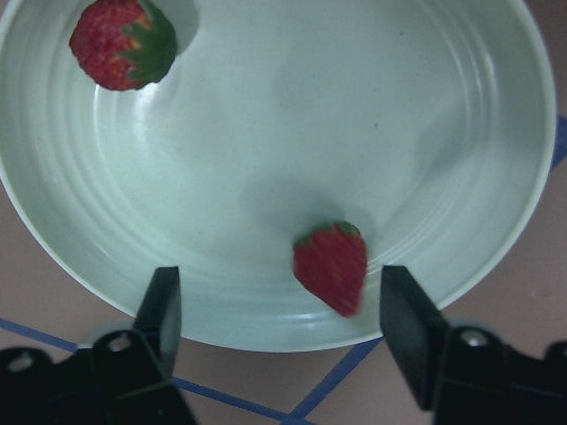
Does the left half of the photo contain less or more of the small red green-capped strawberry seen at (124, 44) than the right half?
more
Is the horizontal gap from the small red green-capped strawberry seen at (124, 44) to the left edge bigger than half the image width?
no
